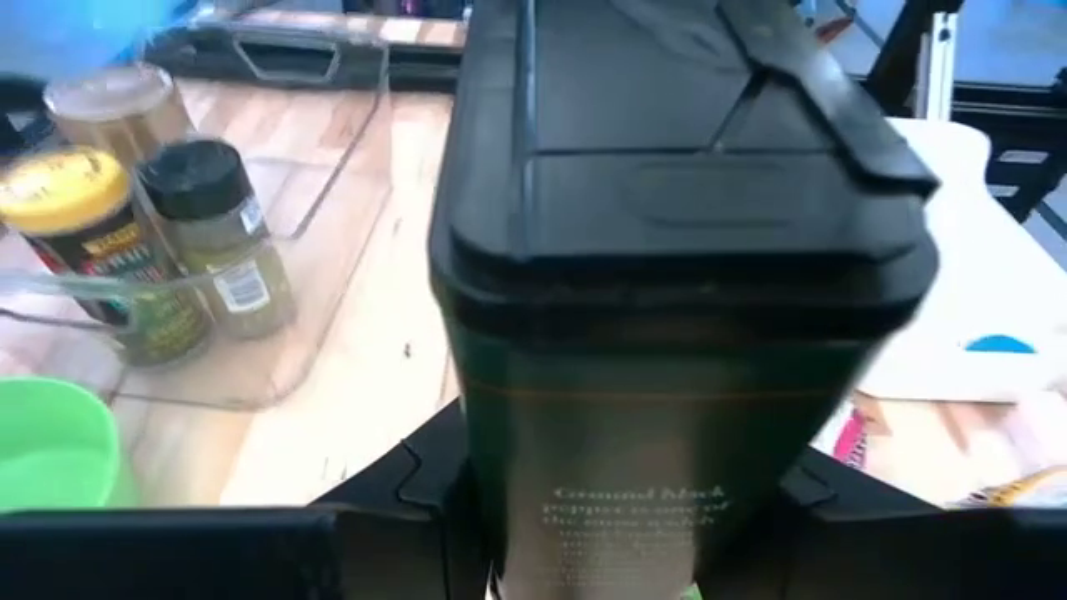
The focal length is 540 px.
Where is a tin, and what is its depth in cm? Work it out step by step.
Pixel: (676, 317)
Edges: (437, 300), (921, 300)
Size in pixels = 921 - 437 = 484 px
Physical size ≈ 3.4 cm
Distance = focal length * physical size / size in pixels = 540 * 3.4 / 484 = 3.8 cm
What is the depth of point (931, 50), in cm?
48.5
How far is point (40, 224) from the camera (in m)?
0.226
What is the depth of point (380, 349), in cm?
32.2
